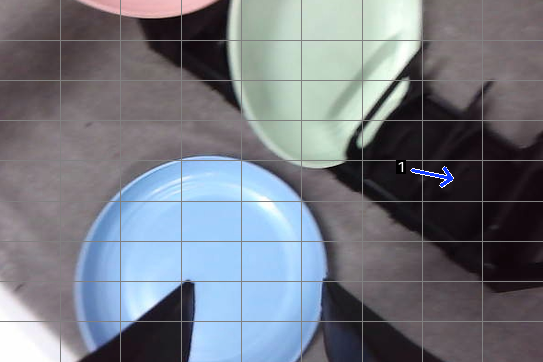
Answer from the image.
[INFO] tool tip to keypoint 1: 0.299 metres
